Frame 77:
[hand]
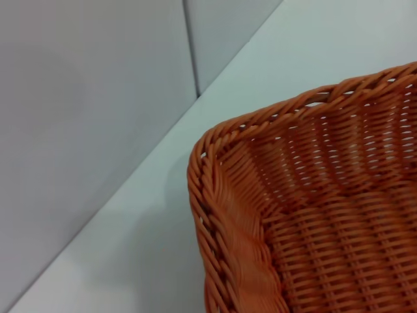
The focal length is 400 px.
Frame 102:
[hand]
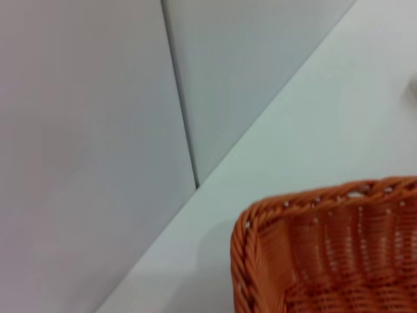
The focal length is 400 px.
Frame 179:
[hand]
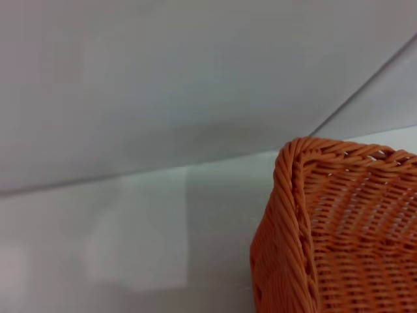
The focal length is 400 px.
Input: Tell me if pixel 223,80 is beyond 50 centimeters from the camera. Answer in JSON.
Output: {"value": false}
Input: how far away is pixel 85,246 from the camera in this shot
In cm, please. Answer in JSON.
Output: {"value_cm": 25.8}
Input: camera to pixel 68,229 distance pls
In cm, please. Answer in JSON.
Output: {"value_cm": 25.9}
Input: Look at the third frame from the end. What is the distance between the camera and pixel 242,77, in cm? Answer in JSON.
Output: {"value_cm": 35.8}
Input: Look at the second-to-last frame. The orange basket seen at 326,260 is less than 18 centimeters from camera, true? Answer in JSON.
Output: {"value": false}
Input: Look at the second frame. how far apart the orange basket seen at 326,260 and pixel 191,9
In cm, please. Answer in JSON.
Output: {"value_cm": 20.0}
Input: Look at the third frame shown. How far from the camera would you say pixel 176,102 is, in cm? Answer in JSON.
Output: {"value_cm": 22.5}
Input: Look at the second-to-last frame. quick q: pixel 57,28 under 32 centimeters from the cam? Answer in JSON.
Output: {"value": true}
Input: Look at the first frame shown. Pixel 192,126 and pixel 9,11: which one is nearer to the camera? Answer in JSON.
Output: {"value": "pixel 9,11"}
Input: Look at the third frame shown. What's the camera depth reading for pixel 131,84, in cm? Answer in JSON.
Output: {"value_cm": 19.5}
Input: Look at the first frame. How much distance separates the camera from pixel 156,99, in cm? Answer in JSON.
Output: {"value_cm": 30.1}
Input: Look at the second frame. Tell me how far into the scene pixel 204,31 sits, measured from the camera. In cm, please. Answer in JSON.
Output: {"value_cm": 25.8}
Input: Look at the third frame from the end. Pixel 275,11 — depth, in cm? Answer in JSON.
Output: {"value_cm": 39.1}
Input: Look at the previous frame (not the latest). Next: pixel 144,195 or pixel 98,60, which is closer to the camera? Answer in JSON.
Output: {"value": "pixel 98,60"}
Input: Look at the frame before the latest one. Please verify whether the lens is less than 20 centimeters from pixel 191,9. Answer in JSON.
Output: {"value": false}
